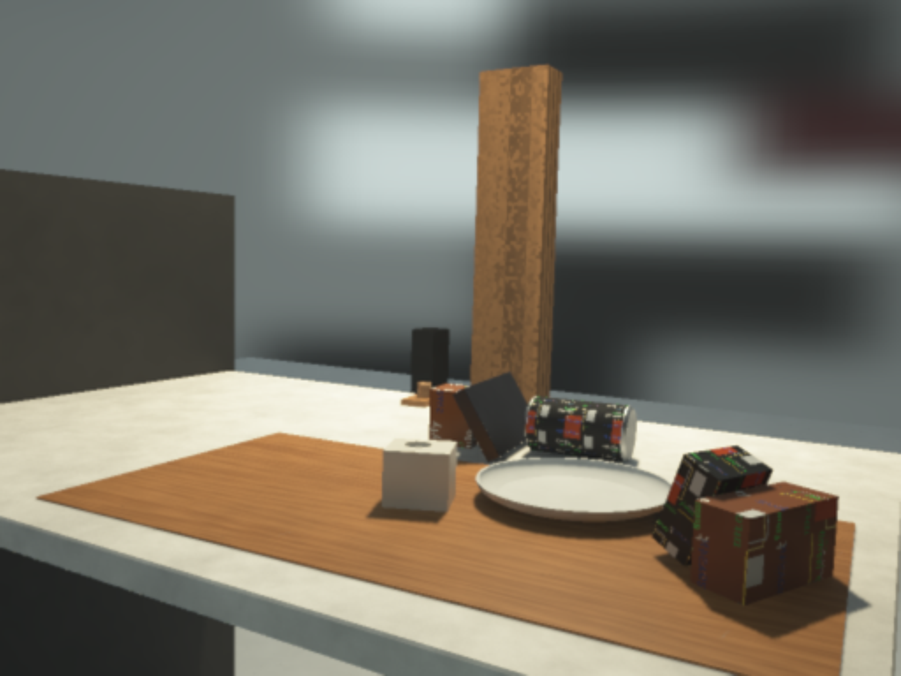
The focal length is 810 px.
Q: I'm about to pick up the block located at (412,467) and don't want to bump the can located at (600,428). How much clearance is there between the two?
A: 0.20 m
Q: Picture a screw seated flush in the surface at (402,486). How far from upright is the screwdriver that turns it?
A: 90°
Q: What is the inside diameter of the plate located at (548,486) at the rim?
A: 0.18 m
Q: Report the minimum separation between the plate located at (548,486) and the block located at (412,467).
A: 0.02 m
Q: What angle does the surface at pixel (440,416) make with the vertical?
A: 0°
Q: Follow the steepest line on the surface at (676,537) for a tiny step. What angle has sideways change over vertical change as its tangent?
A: 0°
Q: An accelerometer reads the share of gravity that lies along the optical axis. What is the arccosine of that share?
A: 84°
